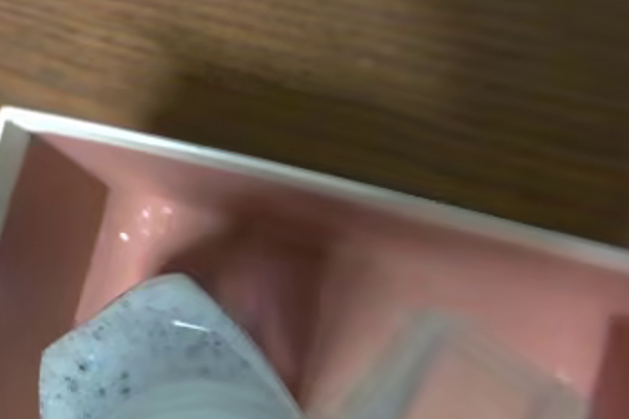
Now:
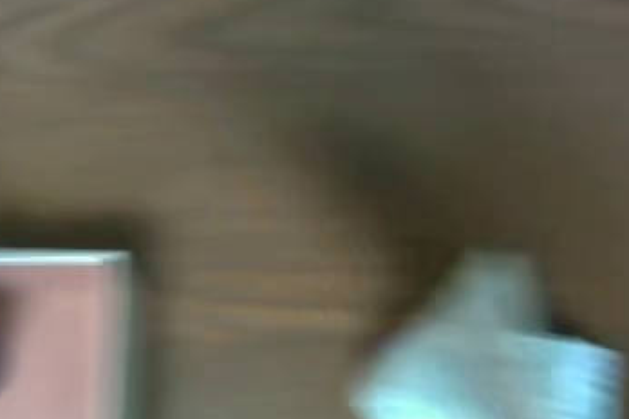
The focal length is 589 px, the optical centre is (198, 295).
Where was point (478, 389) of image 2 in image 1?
out of view
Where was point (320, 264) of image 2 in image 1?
out of view
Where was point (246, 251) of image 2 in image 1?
out of view
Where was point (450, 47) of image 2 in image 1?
out of view
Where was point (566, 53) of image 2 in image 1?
out of view
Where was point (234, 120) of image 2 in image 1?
out of view
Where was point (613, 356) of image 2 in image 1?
out of view
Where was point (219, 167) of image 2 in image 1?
out of view
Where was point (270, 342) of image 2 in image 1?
out of view
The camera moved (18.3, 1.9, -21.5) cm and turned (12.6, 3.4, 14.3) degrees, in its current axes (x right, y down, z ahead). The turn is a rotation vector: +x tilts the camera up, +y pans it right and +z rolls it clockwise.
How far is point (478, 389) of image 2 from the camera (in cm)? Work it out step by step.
Same point in image 1: out of view, so can't triangulate
Depth by eye ≈ 36.6 cm
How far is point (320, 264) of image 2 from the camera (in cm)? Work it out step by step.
Same point in image 1: out of view, so can't triangulate
Depth by eye ≈ 41.7 cm
